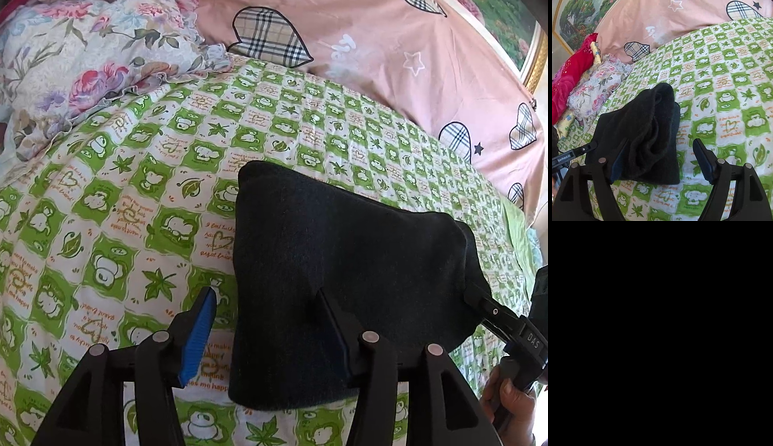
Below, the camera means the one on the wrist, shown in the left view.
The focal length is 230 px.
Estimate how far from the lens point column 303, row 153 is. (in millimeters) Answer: around 281 mm
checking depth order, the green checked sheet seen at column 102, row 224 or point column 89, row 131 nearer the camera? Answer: the green checked sheet seen at column 102, row 224
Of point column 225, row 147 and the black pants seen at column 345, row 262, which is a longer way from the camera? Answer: point column 225, row 147
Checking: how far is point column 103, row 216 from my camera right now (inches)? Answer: around 6.0 in
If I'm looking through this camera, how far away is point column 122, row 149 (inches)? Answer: around 7.7 in
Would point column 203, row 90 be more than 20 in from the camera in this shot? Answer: no
